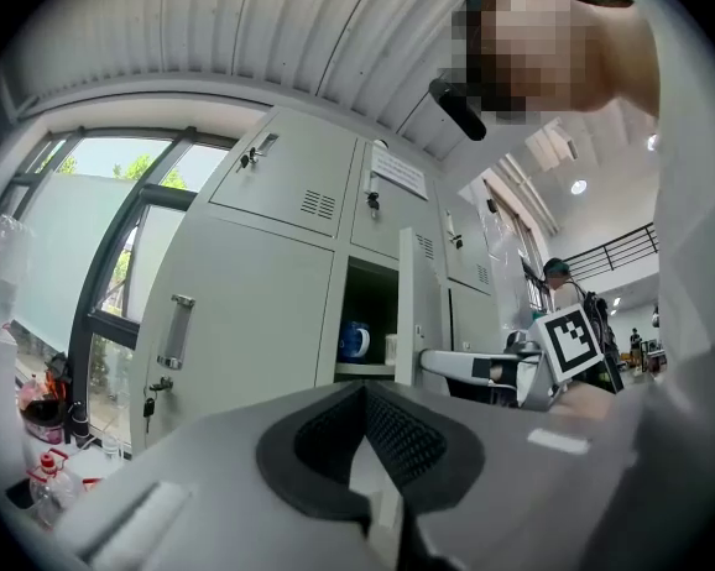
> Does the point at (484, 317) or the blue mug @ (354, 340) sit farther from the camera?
point at (484, 317)
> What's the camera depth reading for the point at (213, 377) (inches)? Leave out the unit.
8.5
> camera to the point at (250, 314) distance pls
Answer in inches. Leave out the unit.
10.6
